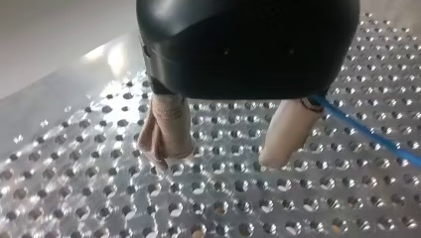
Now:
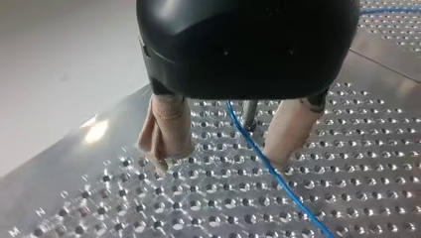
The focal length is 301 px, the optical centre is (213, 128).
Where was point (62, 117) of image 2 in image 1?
[70, 47]
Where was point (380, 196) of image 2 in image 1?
[400, 116]
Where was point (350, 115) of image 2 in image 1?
[370, 43]
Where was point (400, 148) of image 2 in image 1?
out of view
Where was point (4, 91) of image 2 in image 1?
[17, 27]
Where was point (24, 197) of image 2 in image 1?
[30, 112]
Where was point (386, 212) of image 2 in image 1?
[406, 131]
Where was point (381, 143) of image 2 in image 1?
[404, 68]
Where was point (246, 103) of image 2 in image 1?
hidden
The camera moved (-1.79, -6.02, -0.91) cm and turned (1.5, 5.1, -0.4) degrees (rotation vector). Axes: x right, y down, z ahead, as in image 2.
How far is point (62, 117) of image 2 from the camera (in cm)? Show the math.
Match in image 1: (70, 47)
Lens distortion: small
Corrected for the turn = (70, 47) rotated by (-1.5, -5.1, 0.4) degrees = (37, 51)
Parallax in y = 51 - 117 = -66 px
Pixels from centre = 51 - 128 = -77 px
Depth = (focal length × move down - pixels from centre × move ahead) / parallax = (301 × (-6.02) - (-77) × (-0.91)) / (-66) = (-1812.02 - 70.07) / (-66) = -1882.09 / (-66) = 28.5 cm
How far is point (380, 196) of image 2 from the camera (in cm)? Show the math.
Match in image 1: (400, 116)
Lens distortion: small
Corrected for the turn = (400, 116) rotated by (-1.5, -5.1, 0.4) degrees = (365, 125)
Parallax in y = 125 - 196 = -71 px
Pixels from centre = 125 - 128 = -3 px
Depth = (focal length × move down - pixels from centre × move ahead) / parallax = (301 × (-6.02) - (-3) × (-0.91)) / (-71) = (-1812.02 - 2.73) / (-71) = -1814.75 / (-71) = 25.6 cm
